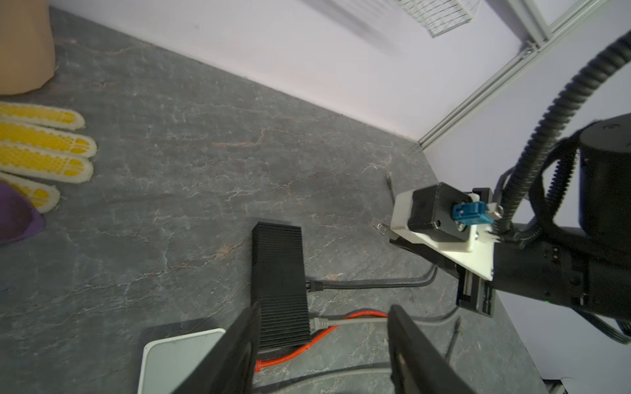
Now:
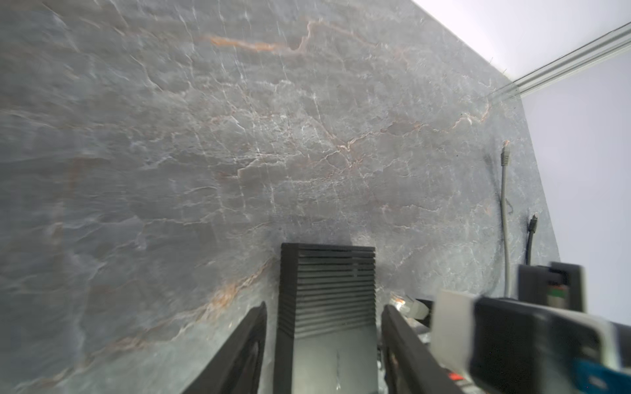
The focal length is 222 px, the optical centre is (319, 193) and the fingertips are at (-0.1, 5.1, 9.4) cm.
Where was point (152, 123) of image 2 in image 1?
[191, 179]
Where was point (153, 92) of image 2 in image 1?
[191, 167]
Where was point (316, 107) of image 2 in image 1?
[268, 167]
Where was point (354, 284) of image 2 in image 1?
[291, 242]
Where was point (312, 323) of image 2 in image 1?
[267, 256]
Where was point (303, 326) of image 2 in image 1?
[262, 256]
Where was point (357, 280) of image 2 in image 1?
[293, 241]
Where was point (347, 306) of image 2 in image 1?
[287, 252]
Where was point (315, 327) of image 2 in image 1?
[269, 258]
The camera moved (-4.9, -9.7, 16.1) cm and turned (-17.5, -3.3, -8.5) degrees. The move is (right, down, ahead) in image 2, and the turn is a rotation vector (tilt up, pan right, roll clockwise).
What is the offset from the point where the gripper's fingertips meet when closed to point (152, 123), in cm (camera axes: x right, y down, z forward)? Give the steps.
Match in image 1: (191, 179)
Lens distortion: small
Corrected for the turn = (191, 179) rotated by (17.5, 3.3, 8.5) degrees = (207, 90)
Shift in x = 207 - 152 = 55 px
Pixels from centre = 207 - 319 = -112 px
Depth = (focal length × move right - pixels from centre × move ahead) / shift = (222 × (-4.9) - (-112) × 16.1) / 55 = (-1087.8 - (-1803.2)) / 55 = 715.4 / 55 = 13.0 cm
Right of the camera ≈ -9.8 cm
Down from the camera ≈ -3.8 cm
From the fingertips = (right, down, depth) - fingertips = (-9.8, -3.8, 13.0) - (-0.1, 5.1, 9.4) = (-9.7, -8.9, 3.6) cm
Would closing now pinch that exact spot? no
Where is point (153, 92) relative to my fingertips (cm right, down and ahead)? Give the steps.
Match in image 1: (191, 167)
Lens distortion: small
Corrected for the turn = (191, 167) rotated by (17.5, 3.3, 8.5) degrees = (207, 76)
Shift in x = 207 - 153 = 54 px
Pixels from centre = 207 - 319 = -112 px
Depth = (focal length × move right - pixels from centre × move ahead) / shift = (222 × (-4.9) - (-112) × 16.1) / 54 = (-1087.8 - (-1803.2)) / 54 = 715.4 / 54 = 13.2 cm
Right of the camera ≈ -9.9 cm
Down from the camera ≈ -5.6 cm
From the fingertips = (right, down, depth) - fingertips = (-9.9, -5.6, 13.2) - (-0.1, 5.1, 9.4) = (-9.8, -10.7, 3.8) cm
Would closing now pinch that exact spot? no
